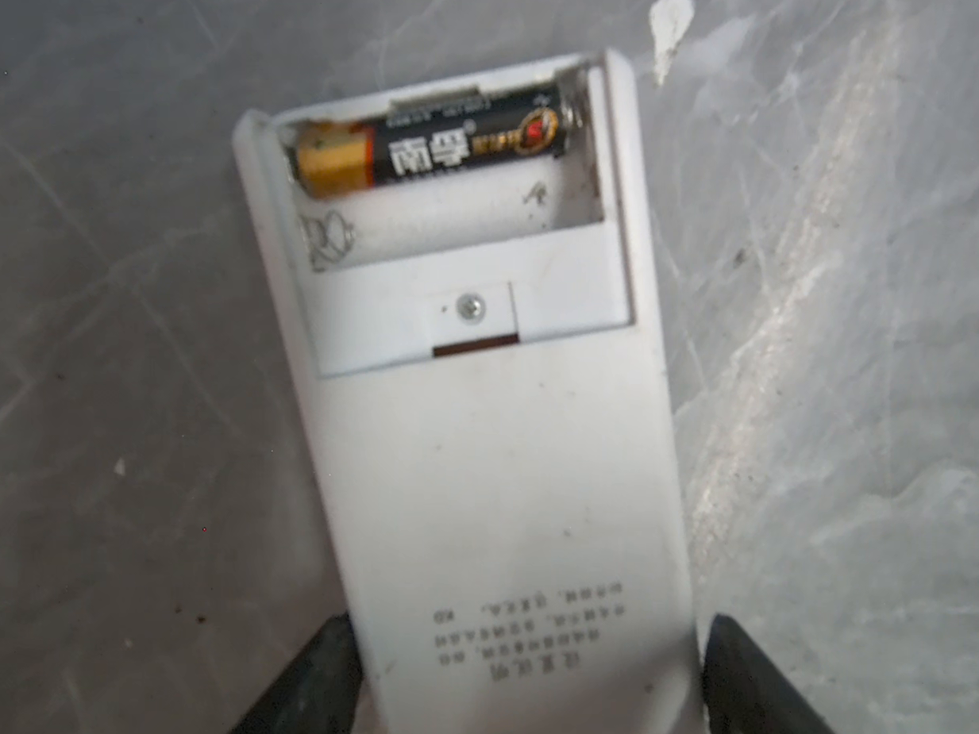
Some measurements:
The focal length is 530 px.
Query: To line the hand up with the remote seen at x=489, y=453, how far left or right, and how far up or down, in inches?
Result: left 0.2; up 1.4
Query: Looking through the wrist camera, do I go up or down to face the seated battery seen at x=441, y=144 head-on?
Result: up
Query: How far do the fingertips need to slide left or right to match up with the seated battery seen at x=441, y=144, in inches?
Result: left 0.5
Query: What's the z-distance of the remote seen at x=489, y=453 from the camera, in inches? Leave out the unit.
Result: 3.3
